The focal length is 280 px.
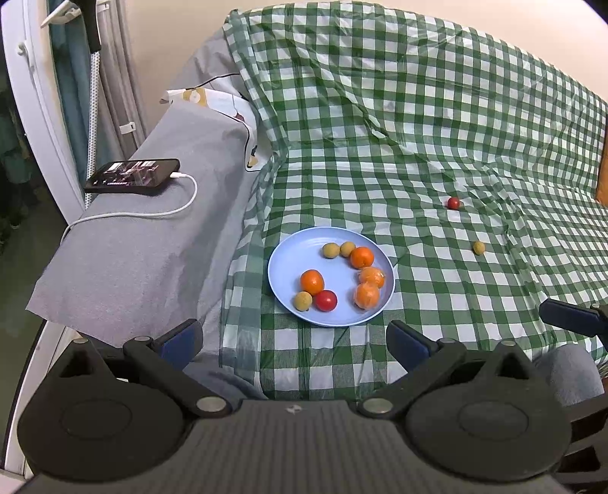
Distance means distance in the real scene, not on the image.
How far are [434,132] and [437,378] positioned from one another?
80.5 centimetres

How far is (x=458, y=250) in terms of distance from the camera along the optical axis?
0.49 meters

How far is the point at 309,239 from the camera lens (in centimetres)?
48.9

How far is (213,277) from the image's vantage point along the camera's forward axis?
0.44m

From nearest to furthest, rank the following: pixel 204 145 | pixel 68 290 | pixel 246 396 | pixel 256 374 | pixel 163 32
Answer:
1. pixel 68 290
2. pixel 246 396
3. pixel 256 374
4. pixel 204 145
5. pixel 163 32

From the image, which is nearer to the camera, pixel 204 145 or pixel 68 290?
pixel 68 290

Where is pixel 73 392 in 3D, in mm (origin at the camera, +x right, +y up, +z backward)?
(-58, -36, -50)

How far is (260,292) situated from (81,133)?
2.635 feet

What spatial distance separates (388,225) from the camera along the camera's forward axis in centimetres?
53.6

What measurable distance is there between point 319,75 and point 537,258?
68.8cm

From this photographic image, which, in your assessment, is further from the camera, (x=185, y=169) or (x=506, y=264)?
(x=506, y=264)

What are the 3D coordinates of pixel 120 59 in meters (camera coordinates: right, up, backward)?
(-0.595, 0.658, -0.646)

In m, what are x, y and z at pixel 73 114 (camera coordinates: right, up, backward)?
(-0.691, 0.430, -0.592)

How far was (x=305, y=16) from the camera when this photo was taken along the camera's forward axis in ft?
1.76

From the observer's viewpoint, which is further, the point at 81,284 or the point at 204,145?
the point at 204,145

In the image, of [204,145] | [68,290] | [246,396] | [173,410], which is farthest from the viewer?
[204,145]

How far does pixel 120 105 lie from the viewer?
66.4 cm

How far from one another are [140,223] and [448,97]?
0.80m

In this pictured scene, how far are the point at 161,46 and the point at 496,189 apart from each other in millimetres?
1165

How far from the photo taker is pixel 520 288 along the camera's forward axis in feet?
1.38

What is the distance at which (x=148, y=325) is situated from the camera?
0.860 ft

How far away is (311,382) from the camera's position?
1.113 ft

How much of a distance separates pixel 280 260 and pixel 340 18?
63.1 cm
